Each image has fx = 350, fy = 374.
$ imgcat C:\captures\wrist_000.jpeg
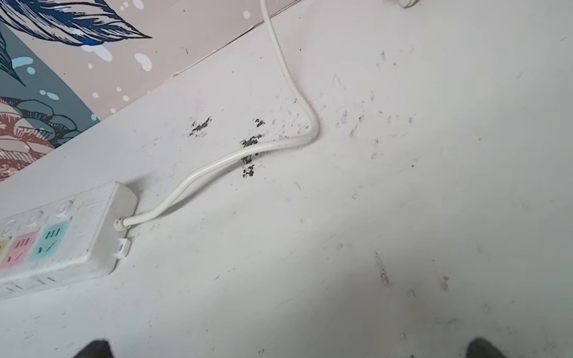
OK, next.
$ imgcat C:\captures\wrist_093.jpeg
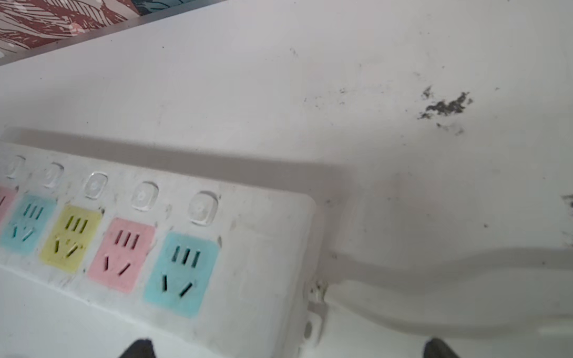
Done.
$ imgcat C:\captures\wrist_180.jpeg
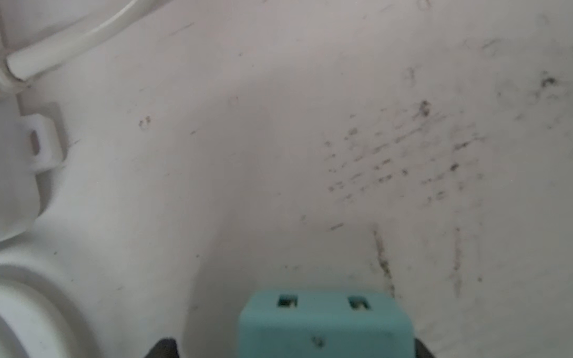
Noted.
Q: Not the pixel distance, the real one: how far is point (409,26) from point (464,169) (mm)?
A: 43 mm
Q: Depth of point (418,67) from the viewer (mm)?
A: 104 mm
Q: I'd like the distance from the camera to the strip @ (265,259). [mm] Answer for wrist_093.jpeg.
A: 174 mm
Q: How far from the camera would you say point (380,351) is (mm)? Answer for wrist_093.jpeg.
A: 171 mm
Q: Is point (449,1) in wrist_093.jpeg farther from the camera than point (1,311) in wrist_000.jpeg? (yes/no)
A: No
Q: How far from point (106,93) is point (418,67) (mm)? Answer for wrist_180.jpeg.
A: 96 mm
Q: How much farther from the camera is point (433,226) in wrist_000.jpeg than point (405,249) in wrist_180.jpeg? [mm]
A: 108 mm
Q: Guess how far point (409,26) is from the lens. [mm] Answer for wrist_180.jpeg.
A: 104 mm
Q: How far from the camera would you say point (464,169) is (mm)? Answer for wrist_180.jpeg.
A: 102 mm
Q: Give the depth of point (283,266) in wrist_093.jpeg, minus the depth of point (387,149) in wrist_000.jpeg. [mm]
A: -87 mm
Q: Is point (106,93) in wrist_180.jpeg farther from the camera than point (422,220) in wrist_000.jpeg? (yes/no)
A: No
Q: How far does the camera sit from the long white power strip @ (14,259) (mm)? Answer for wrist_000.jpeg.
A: 334 mm
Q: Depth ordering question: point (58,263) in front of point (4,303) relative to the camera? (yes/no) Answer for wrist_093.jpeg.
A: Yes
